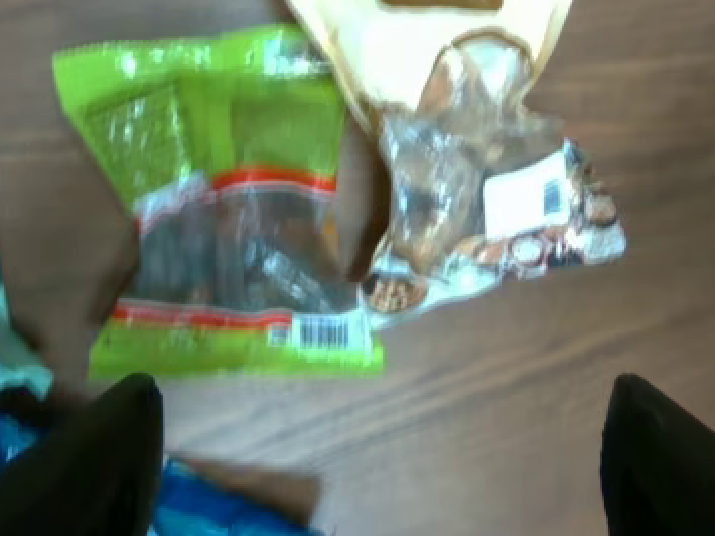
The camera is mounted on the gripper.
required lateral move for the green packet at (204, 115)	left
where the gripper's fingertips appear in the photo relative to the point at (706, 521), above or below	above
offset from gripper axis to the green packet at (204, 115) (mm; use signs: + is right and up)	(-80, -36)
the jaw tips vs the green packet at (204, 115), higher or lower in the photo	lower
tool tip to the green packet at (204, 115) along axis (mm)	217
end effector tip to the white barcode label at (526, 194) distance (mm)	262
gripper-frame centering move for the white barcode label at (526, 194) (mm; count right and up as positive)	(80, -86)
